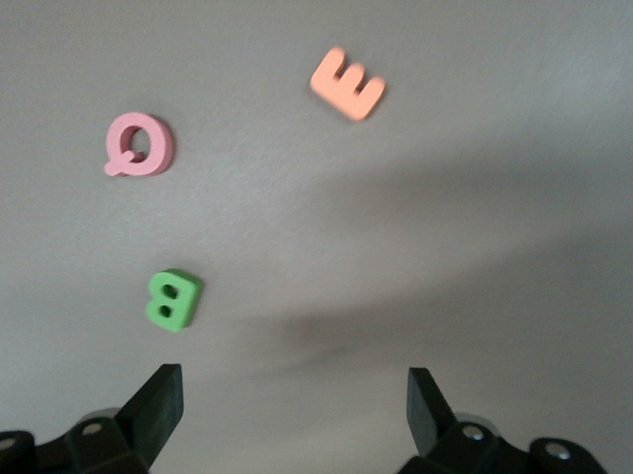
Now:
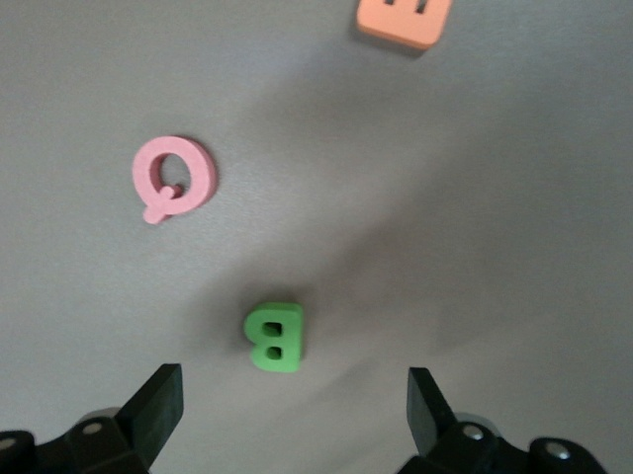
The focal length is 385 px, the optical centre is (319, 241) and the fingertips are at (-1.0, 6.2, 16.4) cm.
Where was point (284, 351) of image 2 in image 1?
[173, 312]
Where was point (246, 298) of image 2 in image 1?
[161, 259]
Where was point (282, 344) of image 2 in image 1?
[174, 306]
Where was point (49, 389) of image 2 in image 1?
out of view
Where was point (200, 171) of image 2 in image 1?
[158, 149]
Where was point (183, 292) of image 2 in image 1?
[114, 238]
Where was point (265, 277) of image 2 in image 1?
[181, 249]
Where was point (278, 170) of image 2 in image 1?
[220, 170]
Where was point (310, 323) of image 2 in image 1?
[203, 298]
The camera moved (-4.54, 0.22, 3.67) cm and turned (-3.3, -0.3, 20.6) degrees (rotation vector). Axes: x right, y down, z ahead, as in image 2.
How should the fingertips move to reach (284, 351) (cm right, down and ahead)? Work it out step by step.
Same point in image 1: (173, 312)
Lens distortion: small
Without the rotation = (173, 312) rotated by (3.3, 0.3, -20.6) degrees = (207, 335)
Parallax in x = 207 − 284 = -77 px
Pixels from centre = 207 − 319 = -112 px
Depth = (focal length × move right − pixels from centre × move ahead) ÷ parallax = (385 × (-4.54) − (-112) × 3.67) ÷ (-77) = (-1747.9 − (-411.04)) ÷ (-77) = -1336.86 ÷ (-77) = 17.4 cm
Right of the camera = (x − centre x) × depth ÷ focal length = (284 − 319) × 17.4 ÷ 385 = -1.6 cm
Down from the camera = (y − centre y) × depth ÷ focal length = (351 − 241) × 17.4 ÷ 385 = 5.0 cm
Offset = (right, down, depth) − fingertips = (-1.6, 5.0, 17.4) − (-1.0, 6.2, 16.4) = (-0.6, -1.2, 1.0) cm
Would the fingertips close on that exact spot? maybe
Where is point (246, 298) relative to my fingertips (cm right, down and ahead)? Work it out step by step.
Same point in image 1: (161, 259)
Lens distortion: small
Without the rotation = (161, 259) rotated by (3.3, 0.3, -20.6) degrees = (176, 291)
Parallax in x = 176 − 246 = -70 px
Pixels from centre = 176 − 319 = -143 px
Depth = (focal length × move right − pixels from centre × move ahead) ÷ parallax = (385 × (-4.54) − (-143) × 3.67) ÷ (-70) = (-1747.9 − (-524.81)) ÷ (-70) = -1223.09 ÷ (-70) = 17.5 cm
Right of the camera = (x − centre x) × depth ÷ focal length = (246 − 319) × 17.5 ÷ 385 = -3.3 cm
Down from the camera = (y − centre y) × depth ÷ focal length = (298 − 241) × 17.5 ÷ 385 = 2.6 cm
Offset = (right, down, depth) − fingertips = (-3.3, 2.6, 17.5) − (-1.0, 6.2, 16.4) = (-2.3, -3.6, 1.1) cm
Would the fingertips close on that exact spot? no
